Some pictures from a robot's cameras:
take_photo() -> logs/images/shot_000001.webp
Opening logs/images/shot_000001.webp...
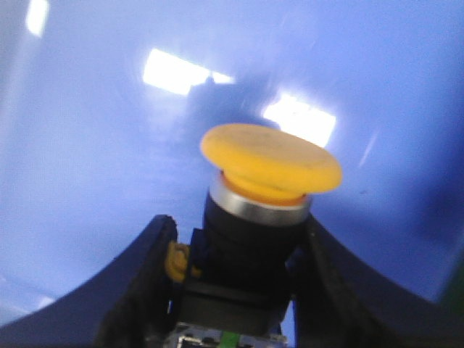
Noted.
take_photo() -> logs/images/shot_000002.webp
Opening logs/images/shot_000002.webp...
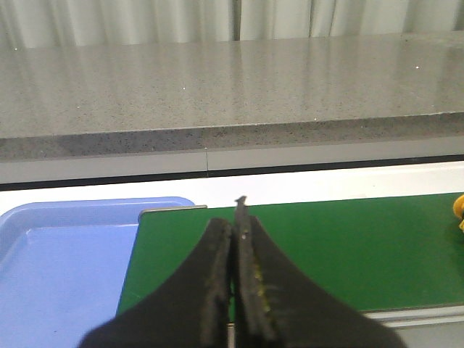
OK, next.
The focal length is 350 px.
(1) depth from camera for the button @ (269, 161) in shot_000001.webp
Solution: It's 0.101 meters away.
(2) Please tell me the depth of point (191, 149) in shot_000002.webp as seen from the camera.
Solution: Depth: 0.571 meters.
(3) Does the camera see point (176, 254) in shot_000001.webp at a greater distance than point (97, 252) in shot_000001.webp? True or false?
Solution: False
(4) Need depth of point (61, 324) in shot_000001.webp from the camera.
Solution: Approximately 0.063 meters.
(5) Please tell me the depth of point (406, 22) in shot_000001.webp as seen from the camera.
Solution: That's 0.156 meters.
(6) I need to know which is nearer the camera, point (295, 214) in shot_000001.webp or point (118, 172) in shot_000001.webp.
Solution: I'd say point (295, 214) in shot_000001.webp.
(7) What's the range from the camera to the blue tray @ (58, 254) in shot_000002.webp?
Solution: The camera is 0.452 meters from the blue tray @ (58, 254) in shot_000002.webp.
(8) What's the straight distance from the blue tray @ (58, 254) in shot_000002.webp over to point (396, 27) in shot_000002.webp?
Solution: My estimate is 1.095 meters.
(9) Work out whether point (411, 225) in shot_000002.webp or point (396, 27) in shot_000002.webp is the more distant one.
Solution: I think point (396, 27) in shot_000002.webp.
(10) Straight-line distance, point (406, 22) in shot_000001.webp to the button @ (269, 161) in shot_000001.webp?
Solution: I get 0.104 meters.
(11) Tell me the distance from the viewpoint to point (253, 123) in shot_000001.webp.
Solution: Maybe 0.167 meters.
